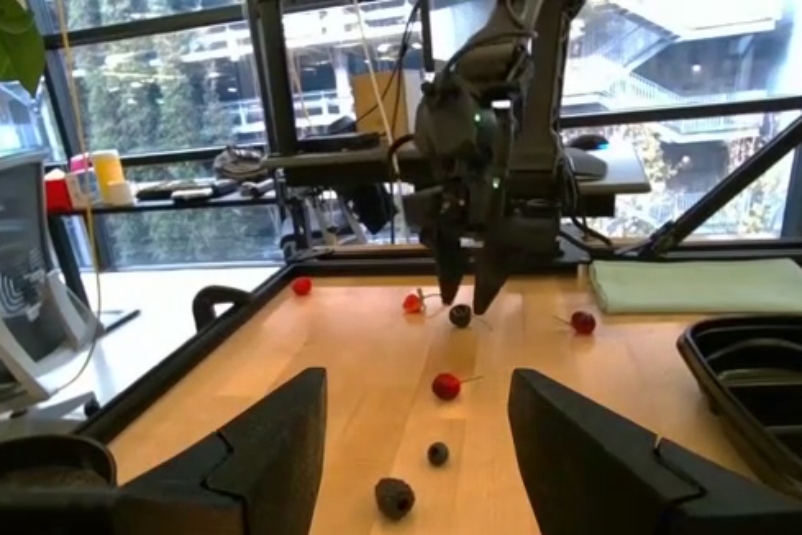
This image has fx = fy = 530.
How far is the black tupperware from my fingertips?

about 0.396 m

Is the plant pot seen at column 58, row 455 less than 0.1 m away from the gripper tips or not? (yes/no)

no

